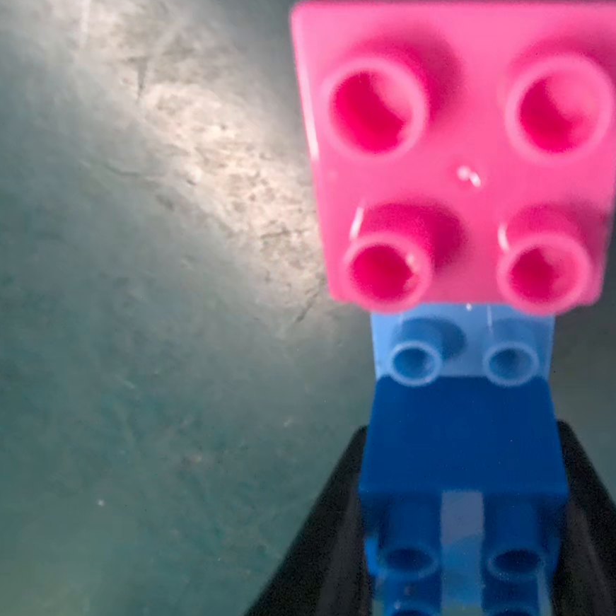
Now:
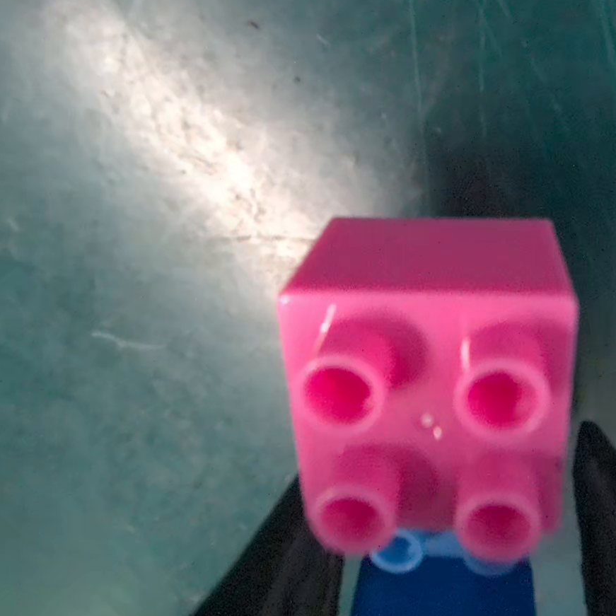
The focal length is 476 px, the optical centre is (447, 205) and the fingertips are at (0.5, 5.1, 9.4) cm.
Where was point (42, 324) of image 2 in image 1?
[26, 152]
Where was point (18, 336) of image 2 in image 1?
[0, 168]
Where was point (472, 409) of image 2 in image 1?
[523, 128]
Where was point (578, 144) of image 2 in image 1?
out of view
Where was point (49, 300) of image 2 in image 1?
[34, 123]
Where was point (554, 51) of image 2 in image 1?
out of view
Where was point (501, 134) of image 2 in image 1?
out of view
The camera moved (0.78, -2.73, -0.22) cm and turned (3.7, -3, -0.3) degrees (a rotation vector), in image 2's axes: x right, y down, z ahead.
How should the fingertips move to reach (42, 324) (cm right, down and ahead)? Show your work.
In image 1: (26, 152)
Lens distortion: small, but non-square pixels can throw off triangulation
Estimated depth ≈ 10.0 cm
Right of the camera ≈ -8.6 cm
Down from the camera ≈ 2.3 cm
From the fingertips = (right, down, depth) - fingertips = (-8.6, 2.3, 10.0) - (0.5, 5.1, 9.4) = (-9.1, -2.8, 0.6) cm
Between the fingers? no
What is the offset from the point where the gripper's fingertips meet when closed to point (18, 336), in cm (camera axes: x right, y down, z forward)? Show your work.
In image 1: (0, 168)
Lens distortion: small
Without the rotation = (0, 168) rotated by (-3.7, 3, 0.3) degrees = (46, 198)
Disparity in y = 198 - 336 = -138 px
Pixels from centre = 198 - 205 = -7 px
Depth = (focal length × move down - pixels from centre × move ahead) / disparity = (476 × (-2.73) - (-7) × (-0.22)) / (-138) = (-1299.48 - 1.54) / (-138) = -1301.02 / (-138) = 9.4 cm
Right of the camera ≈ -8.5 cm
Down from the camera ≈ 2.4 cm
From the fingertips = (right, down, depth) - fingertips = (-8.5, 2.4, 9.4) - (0.5, 5.1, 9.4) = (-9.0, -2.7, 0.0) cm
Between the fingers? no
